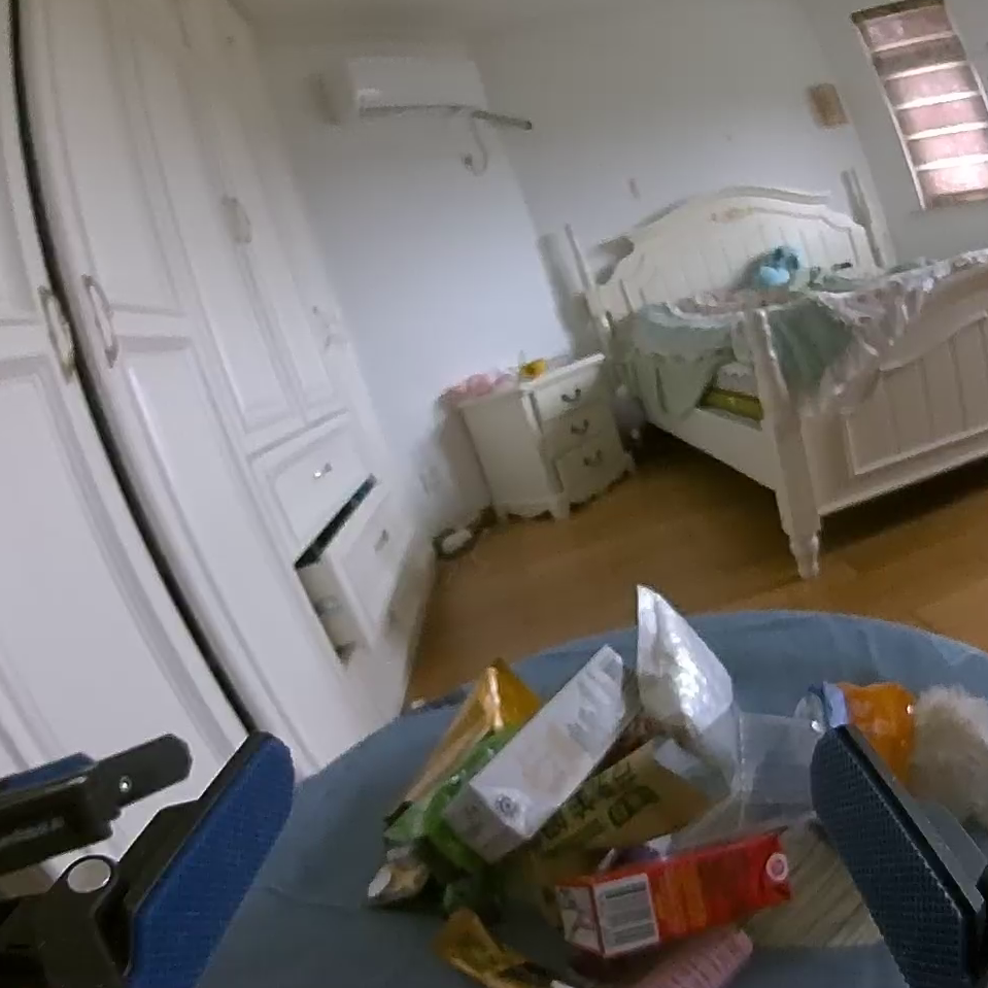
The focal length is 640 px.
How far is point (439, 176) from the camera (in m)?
2.715
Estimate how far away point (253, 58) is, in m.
1.872
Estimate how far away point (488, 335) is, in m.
3.005
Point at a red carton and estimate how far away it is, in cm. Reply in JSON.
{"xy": [673, 893], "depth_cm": 23.1}
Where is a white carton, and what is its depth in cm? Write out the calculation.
Pixel: (540, 776)
Endpoints: (521, 728), (579, 787)
Size in pixels = √((579 − 521)² + (787 − 728)²) = 83 px
Real size ≈ 3.8 cm
Depth = focal length × real size ÷ size in pixels = 640 × 3.8 ÷ 83 = 29.3 cm
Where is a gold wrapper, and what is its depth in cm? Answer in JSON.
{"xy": [514, 977], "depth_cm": 24.4}
